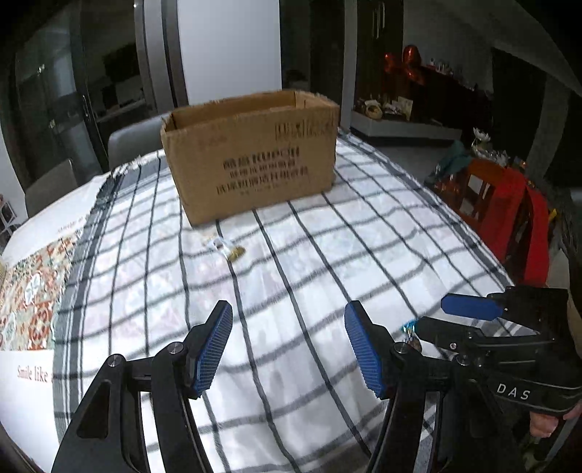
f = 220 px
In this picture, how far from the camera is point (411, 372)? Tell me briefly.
Approximately 61 millimeters.
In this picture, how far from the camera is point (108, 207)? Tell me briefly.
Approximately 382 millimeters.
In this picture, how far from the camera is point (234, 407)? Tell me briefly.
Approximately 158 millimeters.
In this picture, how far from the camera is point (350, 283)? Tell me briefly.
Approximately 246 millimeters.
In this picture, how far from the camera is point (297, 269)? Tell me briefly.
Approximately 263 millimeters.
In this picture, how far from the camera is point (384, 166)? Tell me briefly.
Approximately 438 millimeters.
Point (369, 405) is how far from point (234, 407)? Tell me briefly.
That's roughly 121 millimeters.
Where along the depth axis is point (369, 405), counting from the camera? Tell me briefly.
Approximately 154 millimeters.
